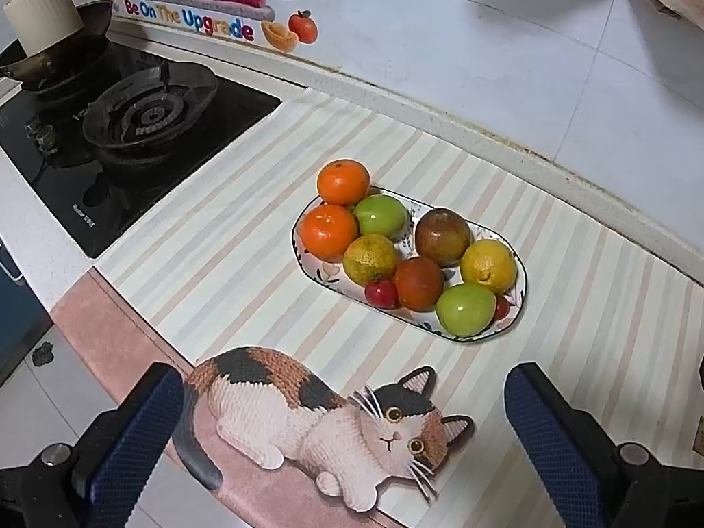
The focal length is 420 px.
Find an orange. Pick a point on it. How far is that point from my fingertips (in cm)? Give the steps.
Where the fingertips would meet: pixel (341, 355), depth ≈ 13.1 cm
Orange: pixel (329, 227), depth ≈ 45.6 cm
Ahead = object depth − fingertip depth = 45.6 − 13.1 = 32.5 cm
Right of the fingertips ≈ -1.3 cm
Down from the fingertips ≈ -5.5 cm
Total distance = √(ahead² + right² + down²) = √(32.5² + (-1.3)² + (-5.5)²) = 33.0 cm
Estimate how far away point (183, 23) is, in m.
0.796
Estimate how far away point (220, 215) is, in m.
0.541
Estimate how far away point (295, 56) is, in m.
0.693
